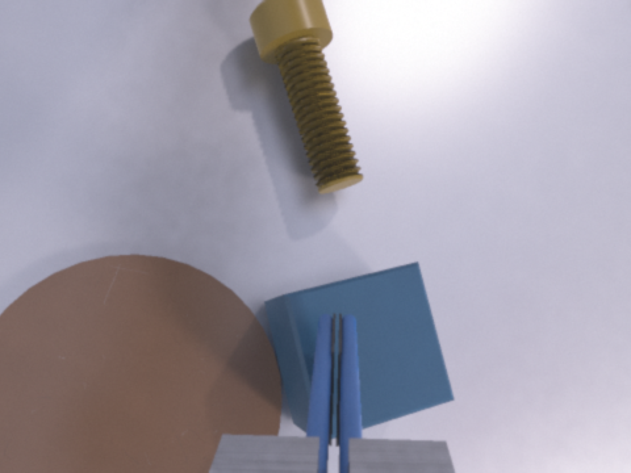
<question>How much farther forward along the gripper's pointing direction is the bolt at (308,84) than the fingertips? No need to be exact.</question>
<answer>6 centimeters</answer>
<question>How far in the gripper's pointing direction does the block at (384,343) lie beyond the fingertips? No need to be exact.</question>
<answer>1 centimeter</answer>
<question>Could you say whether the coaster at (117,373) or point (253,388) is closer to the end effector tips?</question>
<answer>point (253,388)</answer>
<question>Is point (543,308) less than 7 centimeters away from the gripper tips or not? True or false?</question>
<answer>false</answer>
